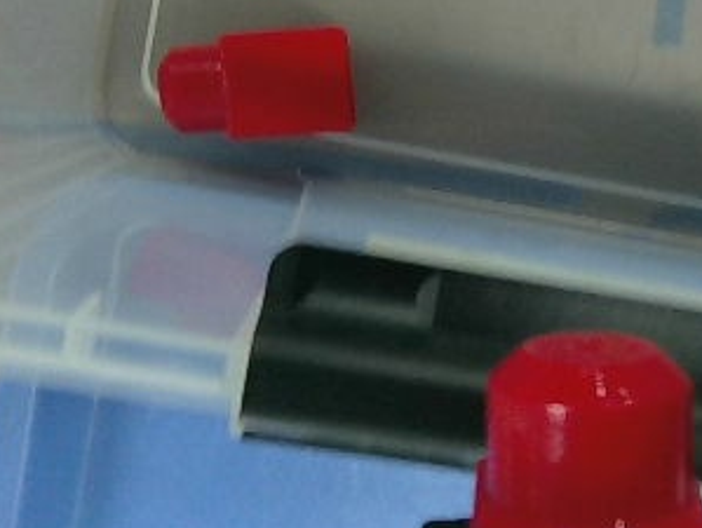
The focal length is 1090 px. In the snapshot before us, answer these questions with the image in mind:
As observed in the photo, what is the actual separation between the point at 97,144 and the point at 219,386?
0.177 metres

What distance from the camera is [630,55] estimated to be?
13.67 inches

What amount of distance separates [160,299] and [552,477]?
0.100 meters

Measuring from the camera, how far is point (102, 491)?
0.378 meters

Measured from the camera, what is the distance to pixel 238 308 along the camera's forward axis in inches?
8.14

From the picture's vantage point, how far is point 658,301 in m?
0.193

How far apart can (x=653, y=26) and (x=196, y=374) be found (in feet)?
0.711

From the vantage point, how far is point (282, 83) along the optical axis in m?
0.326

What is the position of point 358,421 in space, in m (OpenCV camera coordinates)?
(0.001, 0.026, 0.188)

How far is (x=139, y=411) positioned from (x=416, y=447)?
0.204m

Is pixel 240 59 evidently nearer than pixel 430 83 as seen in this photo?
Yes

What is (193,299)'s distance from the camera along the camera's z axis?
0.219m

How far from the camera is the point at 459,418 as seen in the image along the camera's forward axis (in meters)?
0.187

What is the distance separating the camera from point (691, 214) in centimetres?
35.5

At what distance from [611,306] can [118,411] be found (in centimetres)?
22.1

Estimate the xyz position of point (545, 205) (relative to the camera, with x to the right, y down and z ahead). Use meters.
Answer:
(0.064, -0.019, 0.355)

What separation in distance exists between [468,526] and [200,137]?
0.732 feet

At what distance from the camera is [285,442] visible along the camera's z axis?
191 millimetres

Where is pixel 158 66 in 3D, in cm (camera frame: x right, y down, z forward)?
(-6.0, -6.3, 35.2)
